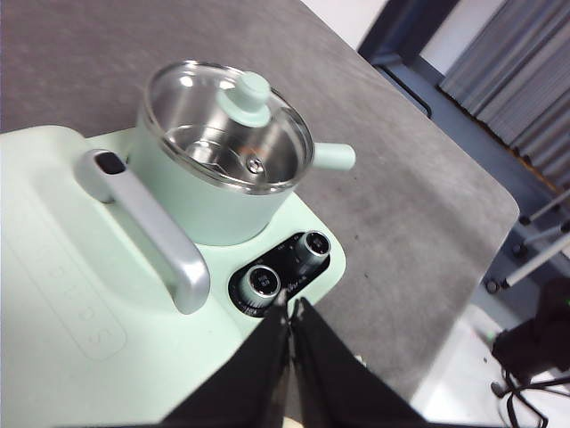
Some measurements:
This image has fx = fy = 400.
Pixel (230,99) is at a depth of thirty-four centimetres.
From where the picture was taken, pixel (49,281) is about twenty-six centimetres away.
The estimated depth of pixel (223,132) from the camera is thirty-six centimetres.
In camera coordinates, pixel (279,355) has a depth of nine centimetres.
